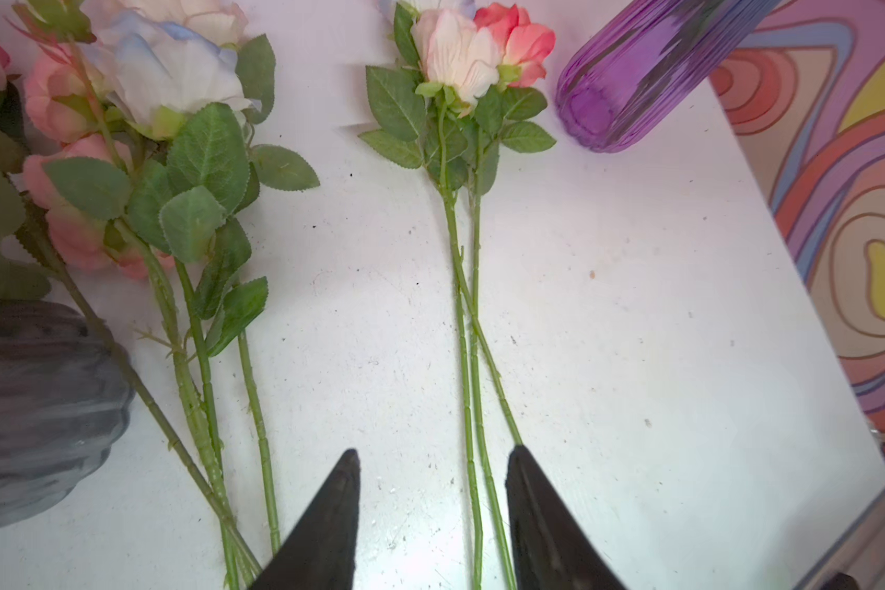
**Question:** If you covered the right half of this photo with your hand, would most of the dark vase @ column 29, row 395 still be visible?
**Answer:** yes

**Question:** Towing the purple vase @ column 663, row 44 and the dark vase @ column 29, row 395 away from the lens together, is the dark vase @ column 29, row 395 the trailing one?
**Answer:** yes

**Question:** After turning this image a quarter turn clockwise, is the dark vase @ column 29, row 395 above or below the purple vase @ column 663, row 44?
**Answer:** above

